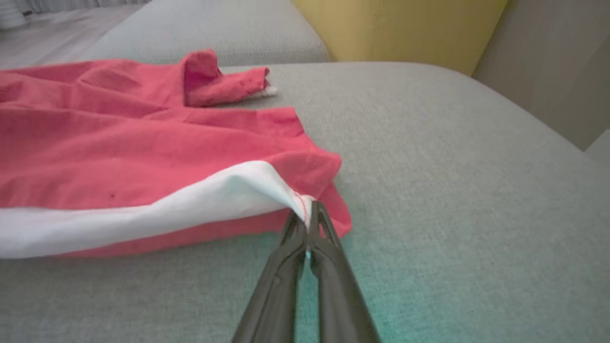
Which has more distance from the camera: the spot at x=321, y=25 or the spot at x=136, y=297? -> the spot at x=321, y=25
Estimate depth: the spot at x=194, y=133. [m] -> 0.134 metres
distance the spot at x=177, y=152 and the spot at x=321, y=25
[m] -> 0.691 metres
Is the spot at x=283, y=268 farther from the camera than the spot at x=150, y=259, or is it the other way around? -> the spot at x=150, y=259
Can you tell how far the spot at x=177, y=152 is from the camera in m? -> 0.129 metres
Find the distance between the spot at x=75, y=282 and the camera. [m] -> 0.112 metres
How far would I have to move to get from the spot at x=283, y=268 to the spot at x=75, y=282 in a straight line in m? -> 0.119 metres
